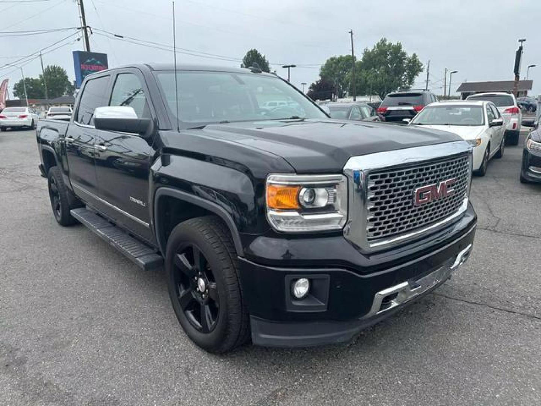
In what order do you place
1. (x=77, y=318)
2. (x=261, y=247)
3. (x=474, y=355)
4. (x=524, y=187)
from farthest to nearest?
1. (x=524, y=187)
2. (x=77, y=318)
3. (x=474, y=355)
4. (x=261, y=247)

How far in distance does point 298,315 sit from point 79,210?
369cm

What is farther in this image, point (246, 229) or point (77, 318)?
point (77, 318)

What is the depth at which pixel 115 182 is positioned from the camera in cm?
351

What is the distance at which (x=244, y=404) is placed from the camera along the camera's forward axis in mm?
2217

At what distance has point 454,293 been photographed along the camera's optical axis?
3.40 metres

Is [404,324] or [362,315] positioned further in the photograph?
[404,324]

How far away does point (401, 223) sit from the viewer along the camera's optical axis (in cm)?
231

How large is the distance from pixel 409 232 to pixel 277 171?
910 mm

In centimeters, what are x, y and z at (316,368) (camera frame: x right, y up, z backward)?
(28, -101, -251)

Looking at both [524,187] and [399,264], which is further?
[524,187]

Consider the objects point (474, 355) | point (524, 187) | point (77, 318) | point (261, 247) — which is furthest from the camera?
point (524, 187)

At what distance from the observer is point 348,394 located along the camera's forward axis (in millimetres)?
2277

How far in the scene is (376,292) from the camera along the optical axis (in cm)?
212

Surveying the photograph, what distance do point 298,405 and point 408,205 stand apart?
1.25m

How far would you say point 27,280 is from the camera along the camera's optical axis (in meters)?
3.85

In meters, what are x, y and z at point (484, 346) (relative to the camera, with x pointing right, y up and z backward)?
(1.40, -0.94, -2.68)

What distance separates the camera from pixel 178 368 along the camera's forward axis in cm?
252

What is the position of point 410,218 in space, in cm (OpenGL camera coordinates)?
(80, -9, -236)

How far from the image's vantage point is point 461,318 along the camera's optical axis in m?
3.02

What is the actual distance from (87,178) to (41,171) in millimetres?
2400

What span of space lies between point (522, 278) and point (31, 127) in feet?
89.0

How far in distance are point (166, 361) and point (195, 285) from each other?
0.50 metres
